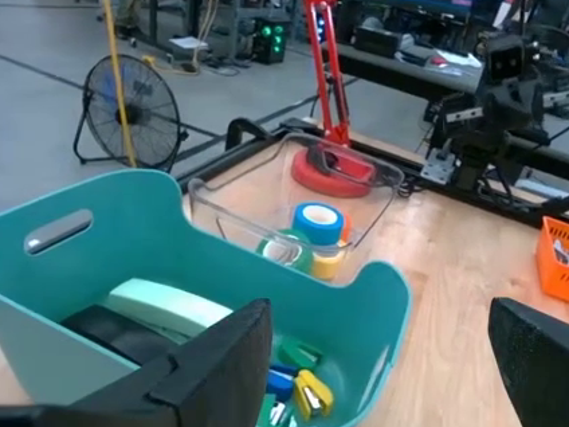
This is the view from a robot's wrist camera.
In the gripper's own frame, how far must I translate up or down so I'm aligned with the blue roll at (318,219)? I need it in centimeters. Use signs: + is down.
10.3

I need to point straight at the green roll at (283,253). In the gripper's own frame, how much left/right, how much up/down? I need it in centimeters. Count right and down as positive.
-6.0, 9.0

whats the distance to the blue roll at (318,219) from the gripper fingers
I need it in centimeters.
41.3

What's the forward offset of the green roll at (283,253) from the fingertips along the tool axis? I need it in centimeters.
26.1

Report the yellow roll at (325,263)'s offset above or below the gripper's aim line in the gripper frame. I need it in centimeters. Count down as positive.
14.0

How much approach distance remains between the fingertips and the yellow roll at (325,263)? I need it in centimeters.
35.3

